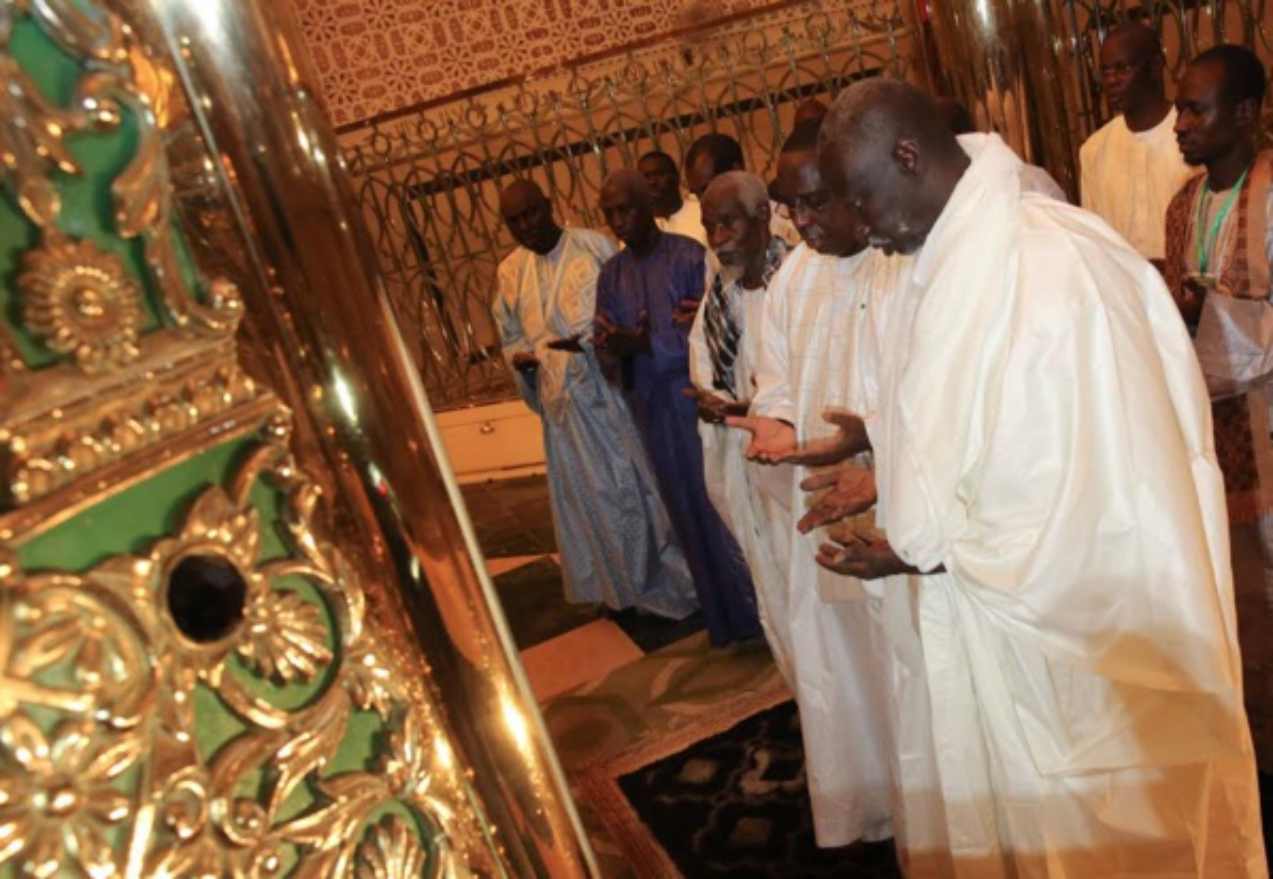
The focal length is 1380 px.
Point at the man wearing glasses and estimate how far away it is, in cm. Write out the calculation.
Pixel: (1133, 143)
Endpoints: (1131, 24), (1146, 258)
Span in the image = sqrt((1146 - 1131)^2 + (258 - 24)^2) = 234 px
Real span ≈ 72.6 cm
Depth = focal length * real span / span in the image = 1380 * 72.6 / 234 = 428.2 cm
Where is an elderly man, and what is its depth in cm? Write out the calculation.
Pixel: (812, 592)
Endpoints: (799, 126), (844, 841)
Span in the image = sqrt((844 - 799)^2 + (841 - 126)^2) = 716 px
Real span ≈ 170.3 cm
Depth = focal length * real span / span in the image = 1380 * 170.3 / 716 = 328.2 cm
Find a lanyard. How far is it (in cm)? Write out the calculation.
Pixel: (1214, 224)
Endpoints: (1199, 273), (1246, 169)
Span in the image = sqrt((1246 - 1199)^2 + (273 - 169)^2) = 114 px
Real span ≈ 27.8 cm
Depth = focal length * real span / span in the image = 1380 * 27.8 / 114 = 336.5 cm
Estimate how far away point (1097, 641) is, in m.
2.431
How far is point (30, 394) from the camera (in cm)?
144.0
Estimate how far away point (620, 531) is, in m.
5.047
